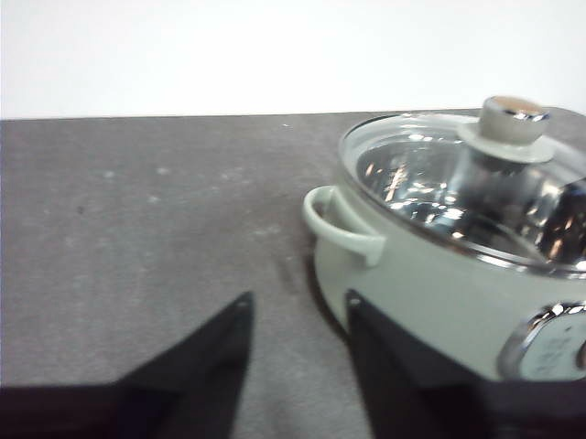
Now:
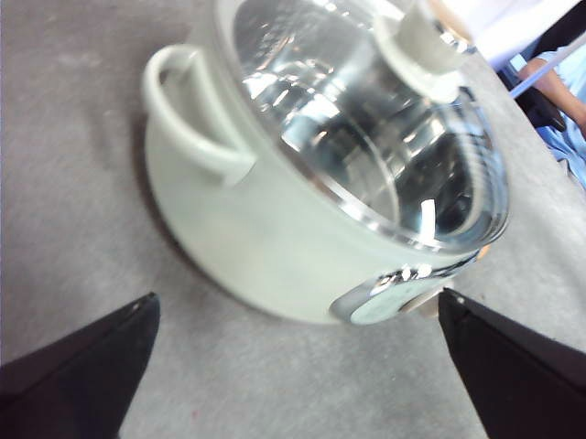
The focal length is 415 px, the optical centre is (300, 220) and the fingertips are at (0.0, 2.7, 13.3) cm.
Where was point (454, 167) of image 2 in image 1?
[584, 216]
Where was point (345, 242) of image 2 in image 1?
[480, 287]
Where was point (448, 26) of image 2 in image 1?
[516, 108]
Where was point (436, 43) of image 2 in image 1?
[512, 123]
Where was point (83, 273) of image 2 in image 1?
[284, 368]
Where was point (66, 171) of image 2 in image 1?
[266, 300]
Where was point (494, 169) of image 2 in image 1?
out of view
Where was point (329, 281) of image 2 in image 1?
[481, 333]
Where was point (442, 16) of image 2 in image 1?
[508, 104]
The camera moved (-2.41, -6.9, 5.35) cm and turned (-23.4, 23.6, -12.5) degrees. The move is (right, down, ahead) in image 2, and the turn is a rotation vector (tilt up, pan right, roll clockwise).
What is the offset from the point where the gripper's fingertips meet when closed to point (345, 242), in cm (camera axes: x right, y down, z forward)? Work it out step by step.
Same point in image 1: (480, 287)
Lens distortion: small
With the camera's turn undone = (480, 287) rotated by (23.4, -23.6, 12.5) degrees = (300, 132)
Parallax in y = 132 - 242 = -110 px
Pixels from centre = 132 - 220 = -88 px
Depth = (focal length * move down - pixels from centre * move ahead) / parallax = (415 * (-6.9) - (-88) * 5.35) / (-110) = (-2863.5 - (-470.8)) / (-110) = -2392.7 / (-110) = 21.8 cm
Right of the camera = (x - centre x) * depth / focal length = (345 - 300) * 21.8 / 415 = 2.4 cm
Down from the camera = (y - centre y) * depth / focal length = (242 - 220) * 21.8 / 415 = 1.2 cm
From the fingertips = (right, down, depth) - fingertips = (2.4, 1.2, 21.8) - (0.0, 2.7, 13.3) = (2.4, -1.5, 8.5) cm
Is that point where the fingertips would close? no
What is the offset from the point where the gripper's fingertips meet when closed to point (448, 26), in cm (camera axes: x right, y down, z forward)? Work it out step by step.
Same point in image 1: (516, 108)
Lens distortion: small
With the camera's turn undone = (516, 108) rotated by (23.4, -23.6, 12.5) degrees = (386, -39)
Parallax in y = -39 - 26 = -65 px
Pixels from centre = -39 - 220 = -259 px
Depth = (focal length * move down - pixels from centre * move ahead) / parallax = (415 * (-6.9) - (-259) * 5.35) / (-65) = (-2863.5 - (-1385.65)) / (-65) = -1477.85 / (-65) = 22.7 cm
Right of the camera = (x - centre x) * depth / focal length = (448 - 300) * 22.7 / 415 = 8.1 cm
Down from the camera = (y - centre y) * depth / focal length = (26 - 220) * 22.7 / 415 = -10.6 cm
From the fingertips = (right, down, depth) - fingertips = (8.1, -10.6, 22.7) - (0.0, 2.7, 13.3) = (8.1, -13.3, 9.4) cm
Is that point where the fingertips would close? no
